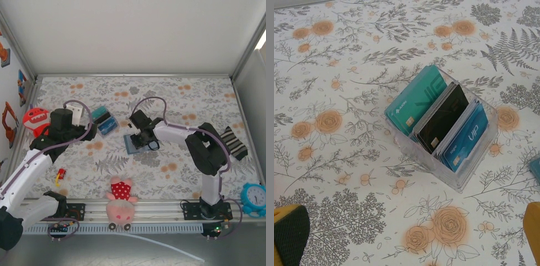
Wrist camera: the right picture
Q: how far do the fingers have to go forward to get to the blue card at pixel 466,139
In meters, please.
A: 0.166 meters
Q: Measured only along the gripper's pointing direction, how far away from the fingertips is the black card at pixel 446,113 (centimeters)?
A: 18.1 centimeters
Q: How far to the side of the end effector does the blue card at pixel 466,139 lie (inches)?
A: right 2.5 inches
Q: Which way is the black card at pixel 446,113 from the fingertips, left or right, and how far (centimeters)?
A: right 4.0 centimeters
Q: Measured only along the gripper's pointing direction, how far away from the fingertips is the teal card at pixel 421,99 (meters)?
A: 0.190 meters
